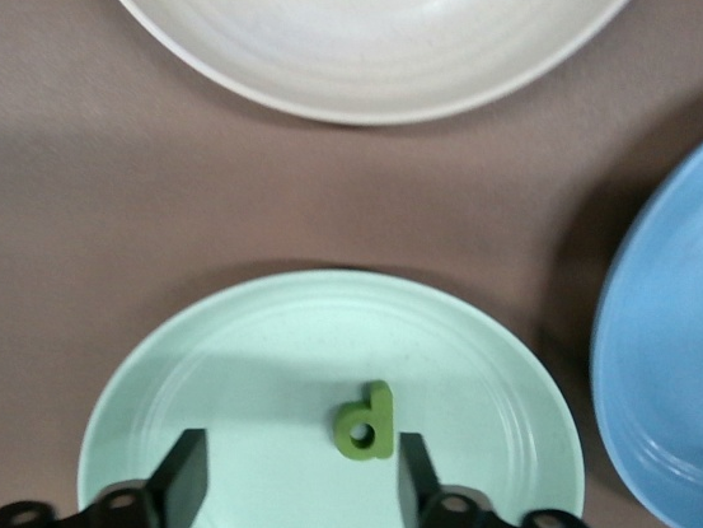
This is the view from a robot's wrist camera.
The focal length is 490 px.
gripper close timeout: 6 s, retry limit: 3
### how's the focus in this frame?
The image is a bit soft, without crisp fine detail.

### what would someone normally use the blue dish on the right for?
It's normally used for holding or serving food.

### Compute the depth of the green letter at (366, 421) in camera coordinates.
Looks like 19.0 cm.

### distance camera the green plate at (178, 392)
Maybe 19.2 cm.

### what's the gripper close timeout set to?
6 s

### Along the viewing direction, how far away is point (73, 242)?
It's 18.5 cm away.

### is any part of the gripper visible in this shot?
Yes, both fingers

